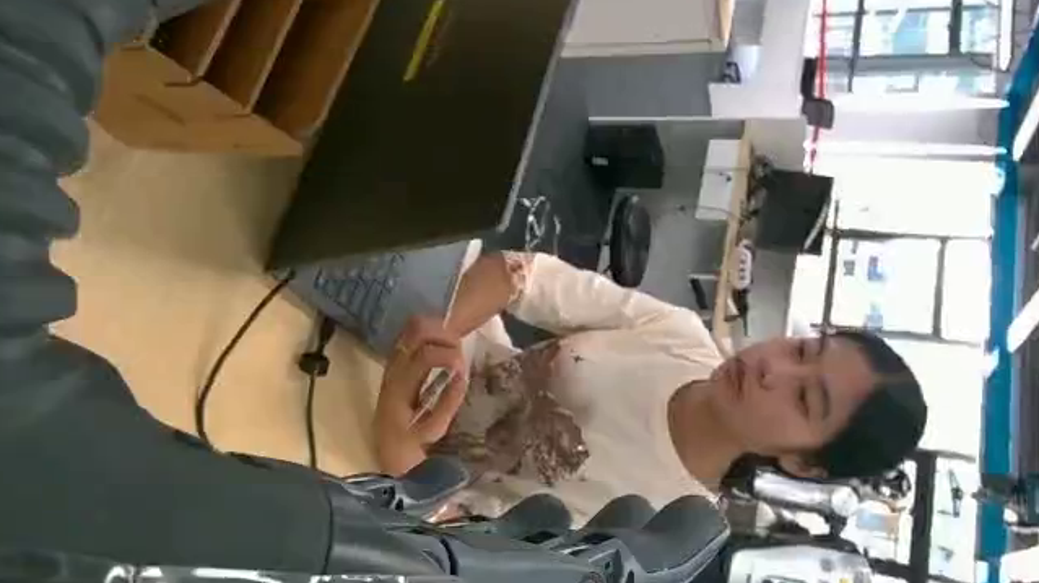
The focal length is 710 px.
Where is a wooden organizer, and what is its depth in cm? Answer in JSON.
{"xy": [221, 85], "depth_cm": 35.6}
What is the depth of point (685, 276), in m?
2.920
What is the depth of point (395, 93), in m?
0.500
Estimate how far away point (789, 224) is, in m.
2.996
